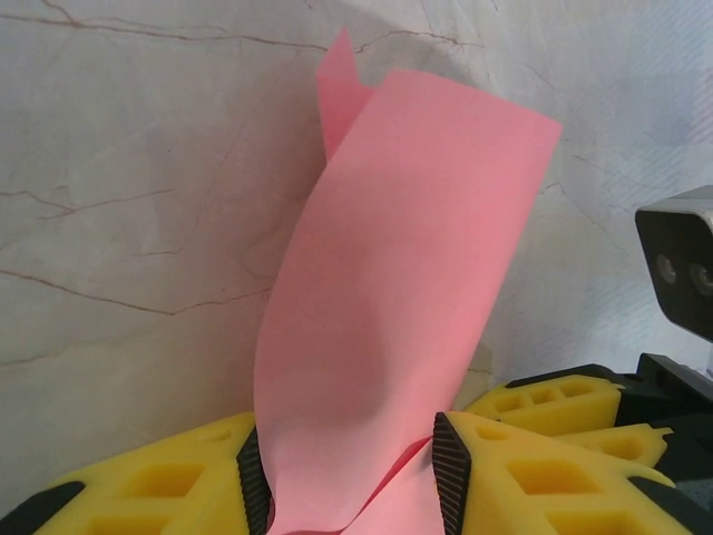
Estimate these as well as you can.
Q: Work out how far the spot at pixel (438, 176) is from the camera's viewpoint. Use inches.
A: 3.6in
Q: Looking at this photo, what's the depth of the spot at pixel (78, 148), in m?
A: 0.071m
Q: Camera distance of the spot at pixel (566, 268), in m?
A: 0.197m
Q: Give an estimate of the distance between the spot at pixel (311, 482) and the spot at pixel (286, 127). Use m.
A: 0.077m
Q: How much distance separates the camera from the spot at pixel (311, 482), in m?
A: 0.095m
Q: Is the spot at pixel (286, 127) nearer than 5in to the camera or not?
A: yep
